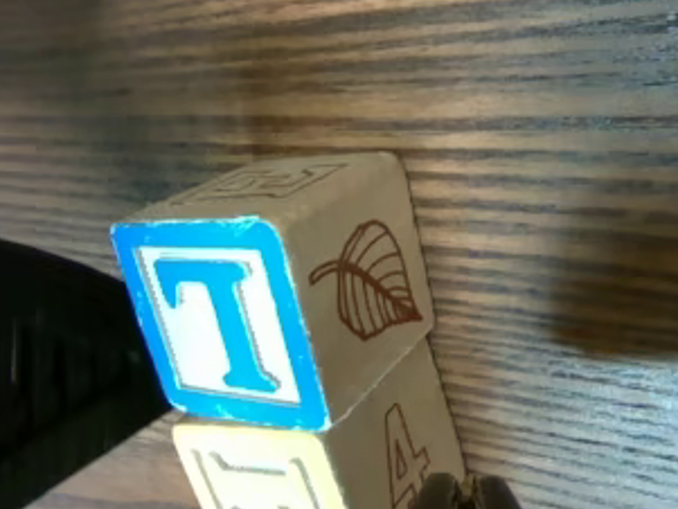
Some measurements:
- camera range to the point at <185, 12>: 125 millimetres
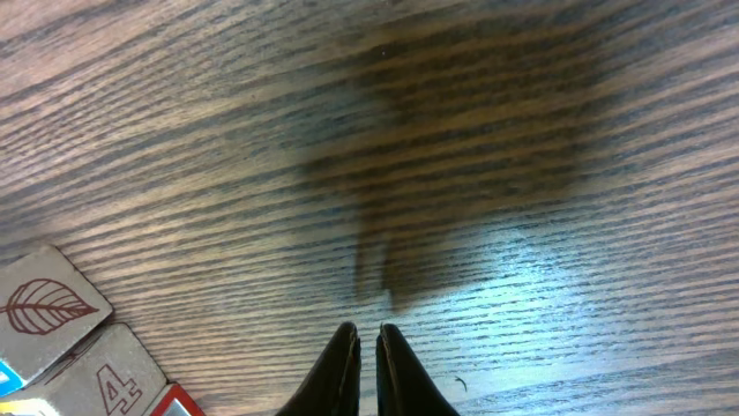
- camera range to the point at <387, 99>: 80 millimetres
